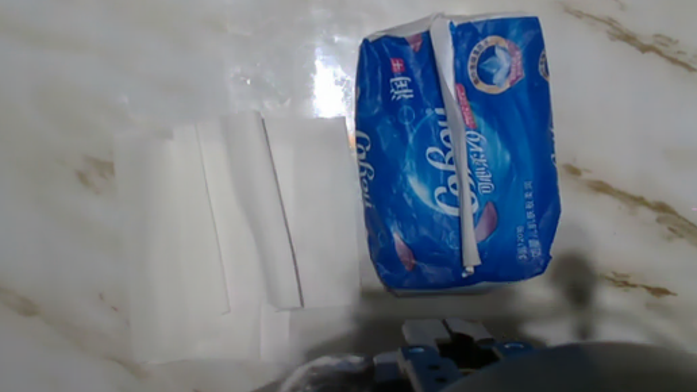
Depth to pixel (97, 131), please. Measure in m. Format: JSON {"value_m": 0.371}
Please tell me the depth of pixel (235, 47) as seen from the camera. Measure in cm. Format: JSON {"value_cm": 37.1}
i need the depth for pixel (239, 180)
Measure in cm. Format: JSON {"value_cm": 36.6}
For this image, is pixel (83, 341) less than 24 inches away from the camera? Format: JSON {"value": true}
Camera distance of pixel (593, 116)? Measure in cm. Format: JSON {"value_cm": 37.3}
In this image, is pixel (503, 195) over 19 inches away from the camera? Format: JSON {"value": false}
